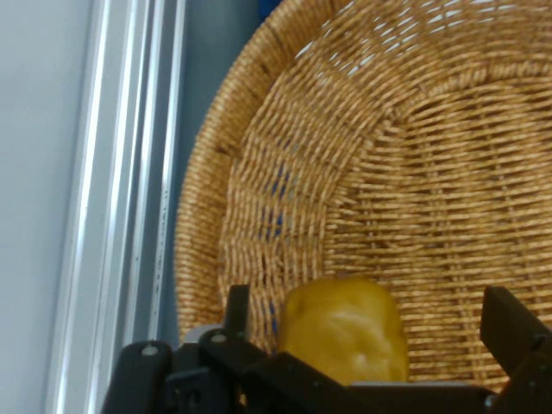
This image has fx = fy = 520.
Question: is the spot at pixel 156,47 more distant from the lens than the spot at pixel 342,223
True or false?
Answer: true

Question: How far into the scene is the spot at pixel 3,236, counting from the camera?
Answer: 371 mm

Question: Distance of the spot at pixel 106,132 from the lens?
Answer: 419 mm

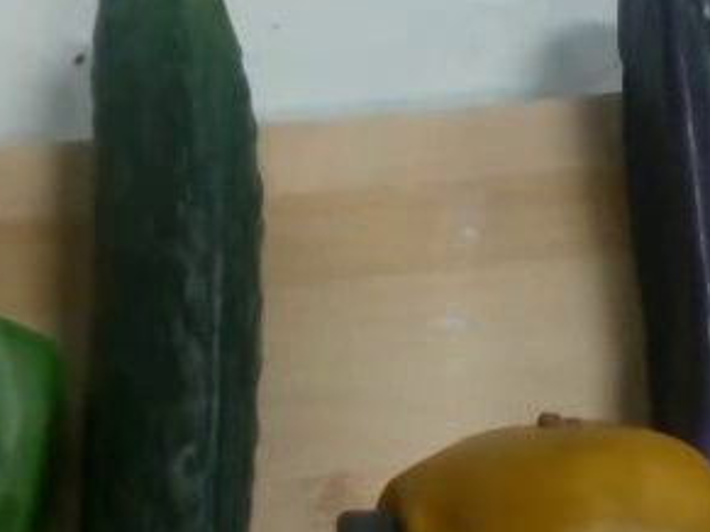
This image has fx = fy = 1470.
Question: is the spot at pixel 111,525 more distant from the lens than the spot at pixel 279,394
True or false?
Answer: false

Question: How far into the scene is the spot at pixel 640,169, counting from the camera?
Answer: 359 mm

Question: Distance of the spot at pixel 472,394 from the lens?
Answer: 351 mm

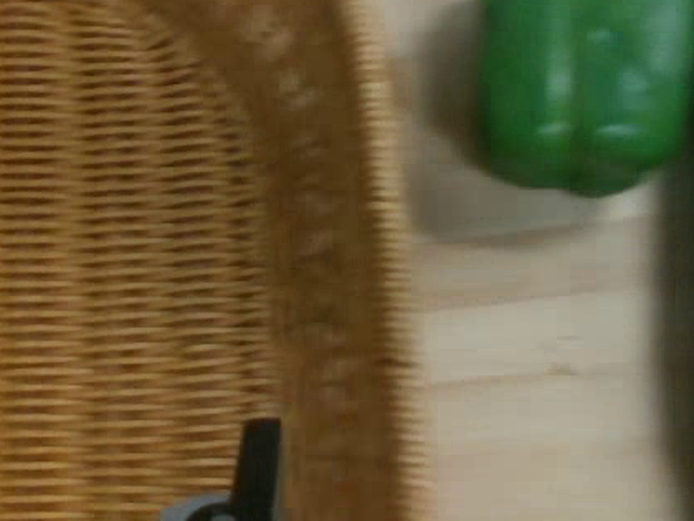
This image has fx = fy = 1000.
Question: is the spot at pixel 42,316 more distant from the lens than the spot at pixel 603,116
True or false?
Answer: true

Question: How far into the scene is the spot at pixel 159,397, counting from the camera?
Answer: 329 mm

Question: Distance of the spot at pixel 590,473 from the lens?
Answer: 317 mm

